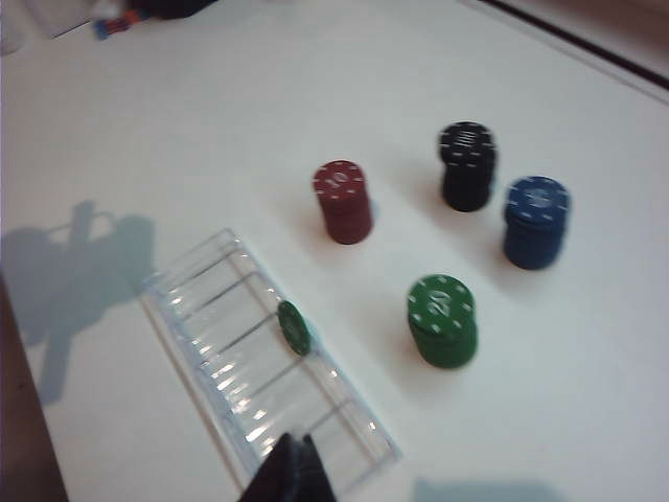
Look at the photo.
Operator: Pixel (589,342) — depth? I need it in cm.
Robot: 30.4 cm
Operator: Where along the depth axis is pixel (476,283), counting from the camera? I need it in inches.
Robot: 13.3 in
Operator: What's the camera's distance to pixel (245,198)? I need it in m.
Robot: 0.419 m
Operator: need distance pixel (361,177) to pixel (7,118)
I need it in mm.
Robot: 448 mm
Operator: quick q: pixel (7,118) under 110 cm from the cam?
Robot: yes
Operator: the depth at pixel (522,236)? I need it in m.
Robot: 0.313 m
